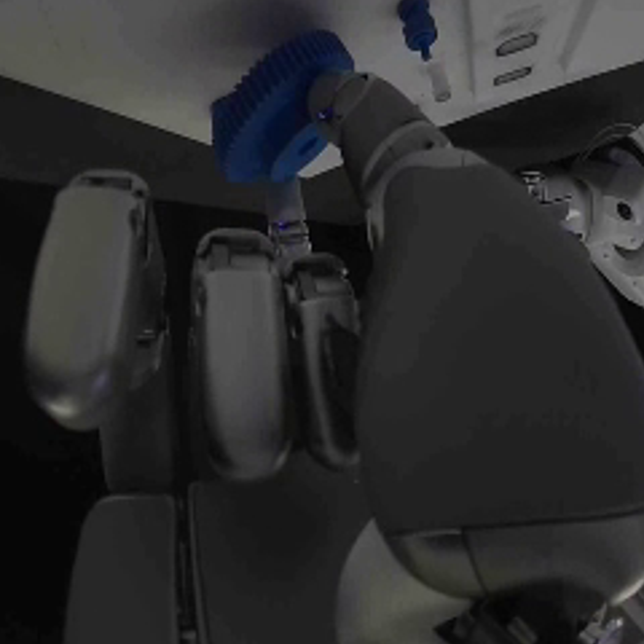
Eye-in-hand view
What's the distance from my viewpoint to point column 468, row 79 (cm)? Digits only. 19.1
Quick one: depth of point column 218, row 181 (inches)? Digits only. 11.4
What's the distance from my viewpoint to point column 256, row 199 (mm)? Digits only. 364
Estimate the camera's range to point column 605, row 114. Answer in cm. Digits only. 32.0
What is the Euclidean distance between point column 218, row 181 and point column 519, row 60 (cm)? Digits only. 24.1
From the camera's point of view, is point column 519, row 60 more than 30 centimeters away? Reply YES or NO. NO.
